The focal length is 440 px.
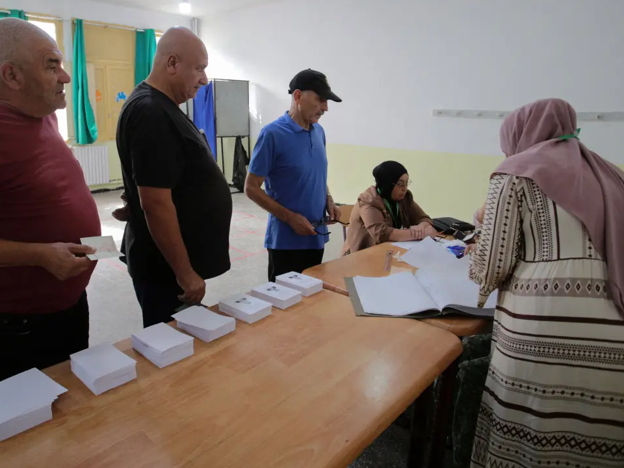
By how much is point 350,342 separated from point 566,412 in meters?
0.59

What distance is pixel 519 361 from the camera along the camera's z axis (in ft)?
3.97

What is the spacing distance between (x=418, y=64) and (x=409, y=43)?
0.95ft

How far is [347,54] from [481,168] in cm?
236

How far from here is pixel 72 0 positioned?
6298 mm

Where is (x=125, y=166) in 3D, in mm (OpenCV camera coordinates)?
(-603, -217, 1396)

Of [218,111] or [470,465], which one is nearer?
[470,465]

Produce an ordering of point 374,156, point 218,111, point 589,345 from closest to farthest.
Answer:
point 589,345
point 374,156
point 218,111

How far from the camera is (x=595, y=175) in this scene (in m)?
1.19

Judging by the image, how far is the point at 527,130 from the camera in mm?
1325

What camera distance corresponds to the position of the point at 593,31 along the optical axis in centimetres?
416

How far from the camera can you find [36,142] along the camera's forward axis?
1.16m

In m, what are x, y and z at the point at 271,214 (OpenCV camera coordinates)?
(-0.20, -0.10, 2.12)

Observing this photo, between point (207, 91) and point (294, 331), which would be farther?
point (207, 91)

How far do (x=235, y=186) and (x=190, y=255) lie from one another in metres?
6.18

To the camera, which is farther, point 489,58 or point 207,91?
point 207,91

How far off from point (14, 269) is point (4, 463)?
1.86 feet

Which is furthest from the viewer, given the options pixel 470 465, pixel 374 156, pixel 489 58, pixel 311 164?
pixel 374 156

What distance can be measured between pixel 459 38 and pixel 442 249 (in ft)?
12.3

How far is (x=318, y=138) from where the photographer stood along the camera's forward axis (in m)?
2.29

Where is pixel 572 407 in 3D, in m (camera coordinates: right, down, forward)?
(0.68, 0.45, 1.22)

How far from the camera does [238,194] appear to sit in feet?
24.4

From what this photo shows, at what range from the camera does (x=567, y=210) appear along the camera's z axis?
1134mm
